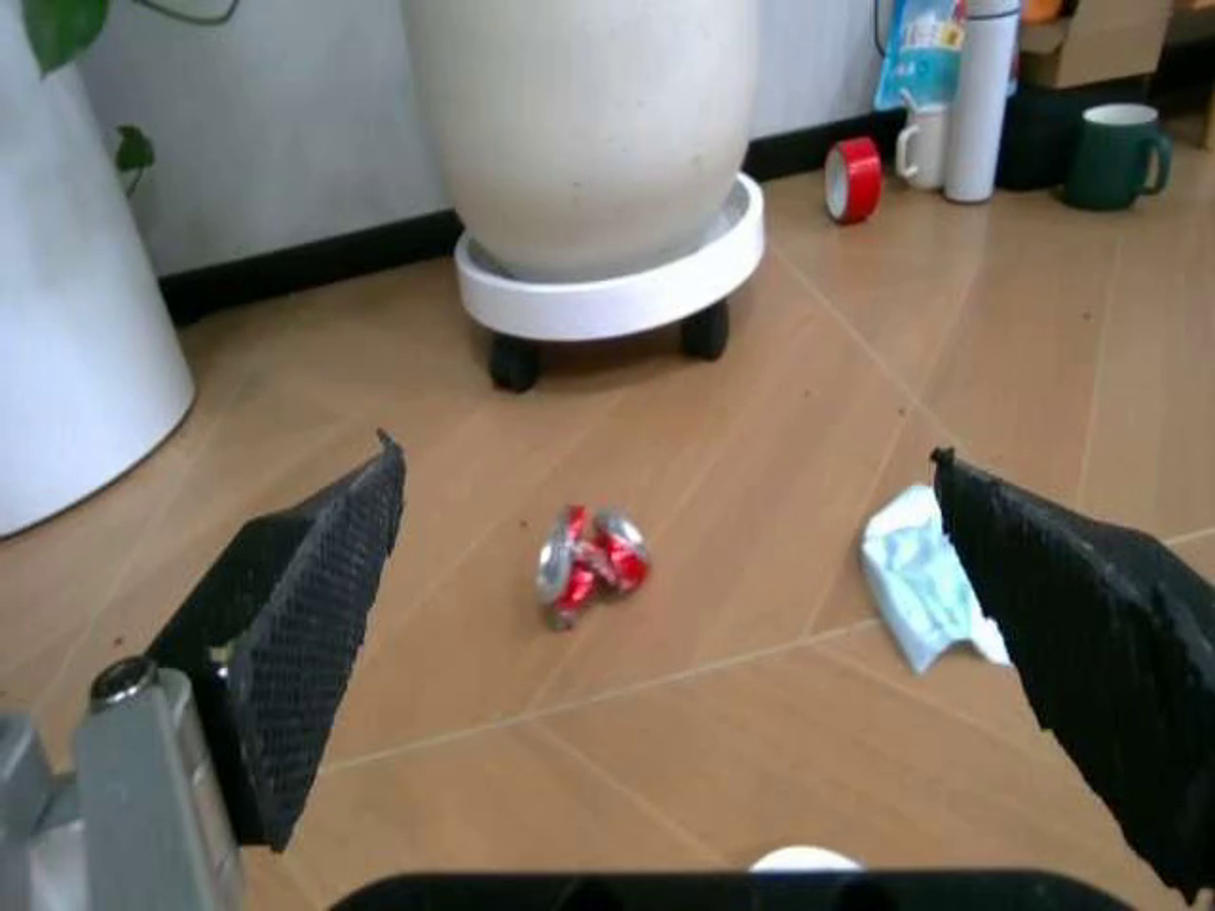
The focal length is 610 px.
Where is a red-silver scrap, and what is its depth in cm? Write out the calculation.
Position in the image: (593, 560)
Edges: (536, 585), (637, 529)
Span in the image = √((637 - 536)² + (585 - 529)²) = 115 px
True span ≈ 8.9 cm
Depth = focal length × true span / span in the image = 610 × 8.9 / 115 = 47.2 cm
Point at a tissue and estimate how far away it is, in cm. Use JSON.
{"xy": [925, 587], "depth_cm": 43.7}
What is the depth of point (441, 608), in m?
0.51
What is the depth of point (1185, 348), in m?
0.62
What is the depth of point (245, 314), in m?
1.06
